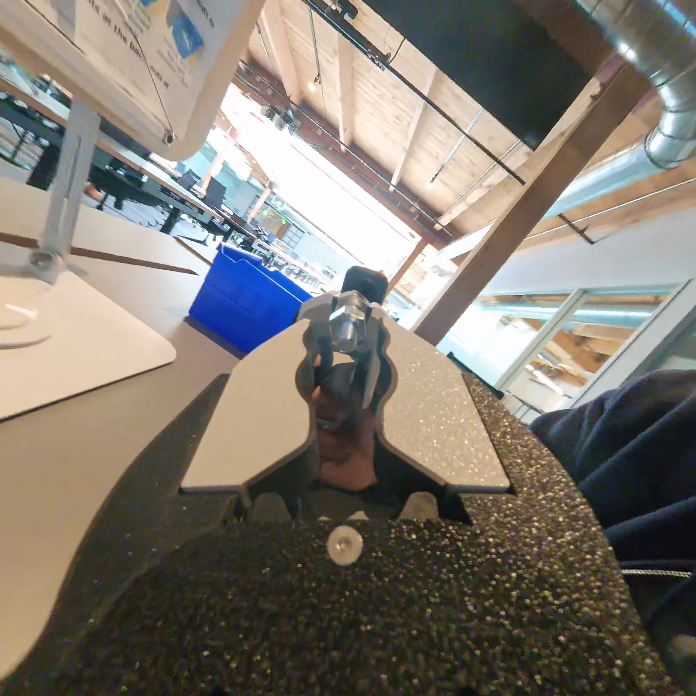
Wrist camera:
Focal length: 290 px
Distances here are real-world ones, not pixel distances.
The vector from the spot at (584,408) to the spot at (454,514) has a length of 0.414 m.
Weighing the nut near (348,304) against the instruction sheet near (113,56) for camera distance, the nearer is the nut.
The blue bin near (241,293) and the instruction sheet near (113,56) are 0.216 m apart.
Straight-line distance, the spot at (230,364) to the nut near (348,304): 0.241 m.
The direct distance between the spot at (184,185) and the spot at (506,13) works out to 5.015 m.
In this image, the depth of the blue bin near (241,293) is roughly 0.368 m.
